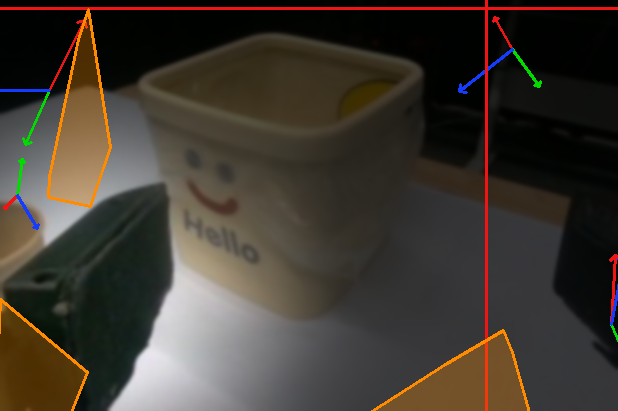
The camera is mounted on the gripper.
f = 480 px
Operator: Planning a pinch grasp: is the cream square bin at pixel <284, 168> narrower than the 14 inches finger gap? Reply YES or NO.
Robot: YES
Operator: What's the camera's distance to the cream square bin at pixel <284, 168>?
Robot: It's roughly 10.4 inches from the lens.
